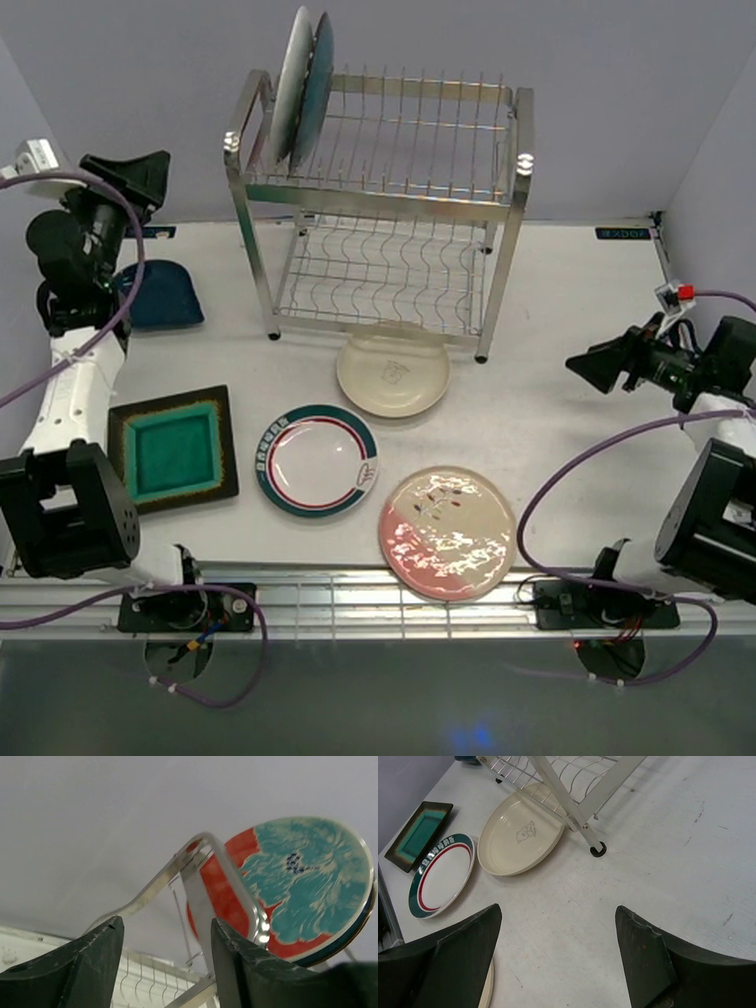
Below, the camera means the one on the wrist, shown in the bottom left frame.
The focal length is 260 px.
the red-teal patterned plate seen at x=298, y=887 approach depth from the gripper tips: 10.7 cm
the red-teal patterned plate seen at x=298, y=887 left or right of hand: right
